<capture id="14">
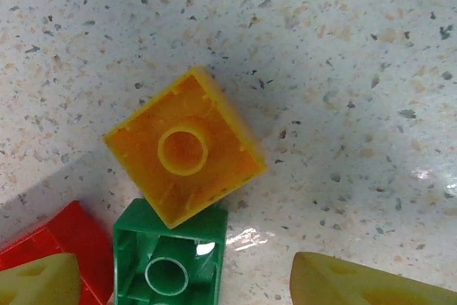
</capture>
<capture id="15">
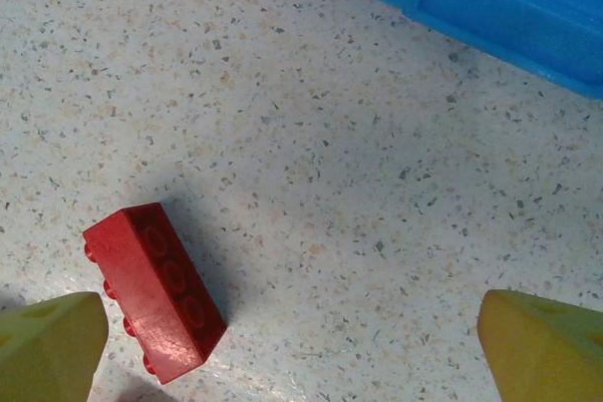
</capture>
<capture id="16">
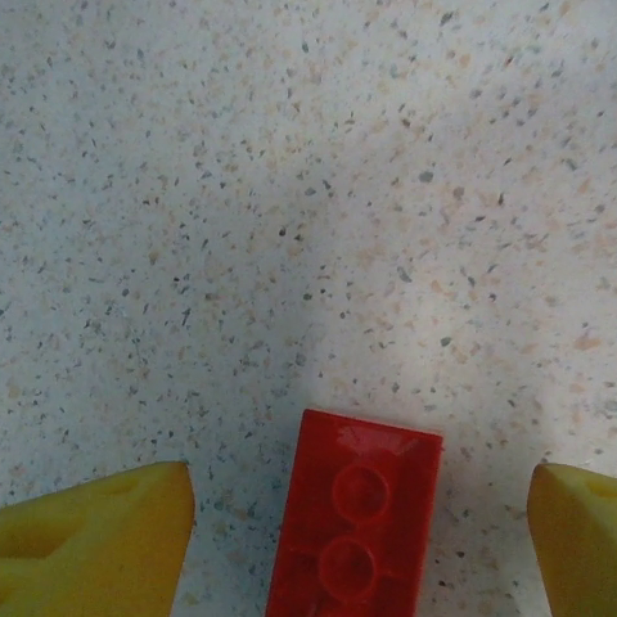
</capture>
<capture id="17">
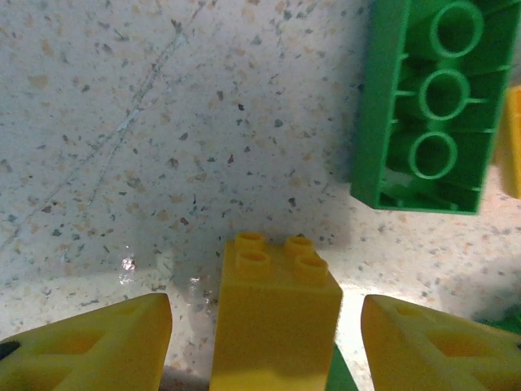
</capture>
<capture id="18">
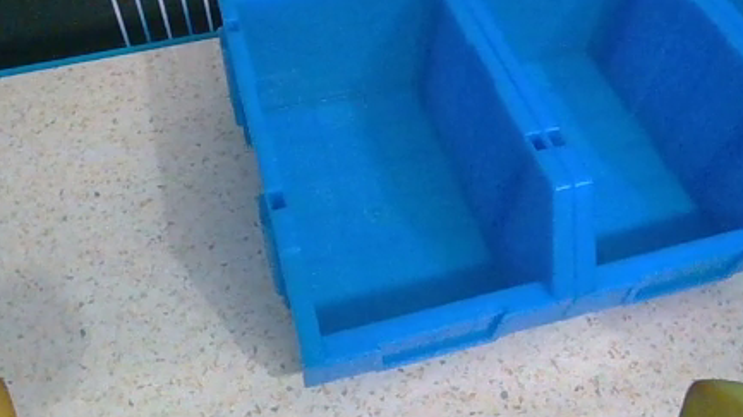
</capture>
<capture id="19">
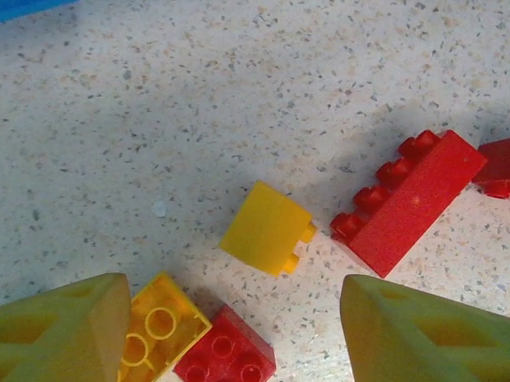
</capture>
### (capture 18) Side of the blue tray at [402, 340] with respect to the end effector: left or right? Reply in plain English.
Right, no doubt.

